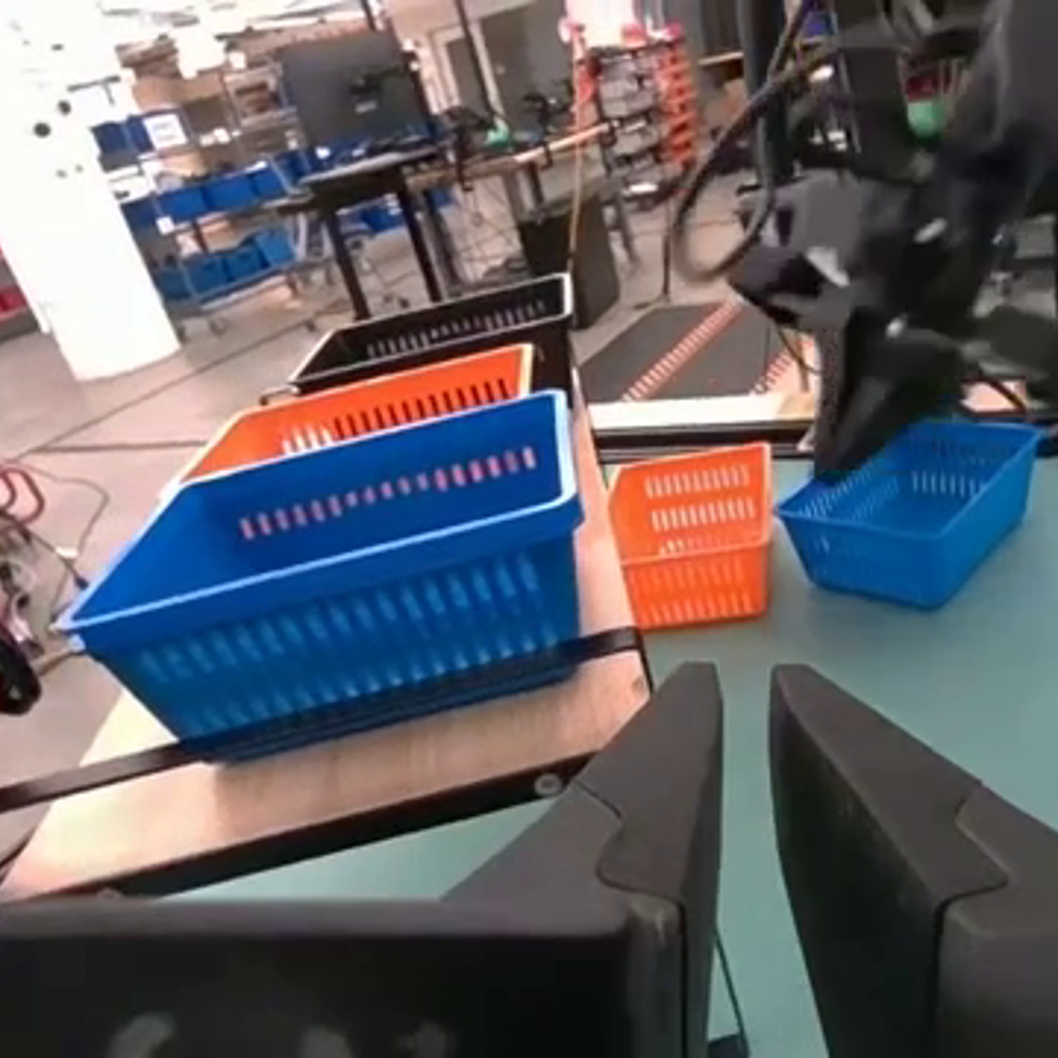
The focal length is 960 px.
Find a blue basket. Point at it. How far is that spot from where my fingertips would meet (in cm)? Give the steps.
Where the fingertips would meet: pixel (746, 705), depth ≈ 11.0 cm
Blue basket: pixel (921, 498), depth ≈ 65.4 cm
Ahead = object depth - fingertip depth = 65.4 - 11.0 = 54.4 cm
Right of the fingertips ≈ 17.1 cm
Down from the fingertips ≈ -4.7 cm
Distance = sqrt(ahead^2 + right^2 + down^2) = sqrt(54.4^2 + 17.1^2 + (-4.7)^2) = 57.2 cm
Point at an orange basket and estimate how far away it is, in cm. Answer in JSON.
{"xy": [692, 501], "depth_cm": 67.4}
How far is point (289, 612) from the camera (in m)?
0.253
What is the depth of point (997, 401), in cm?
72.8
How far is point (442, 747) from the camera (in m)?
0.273
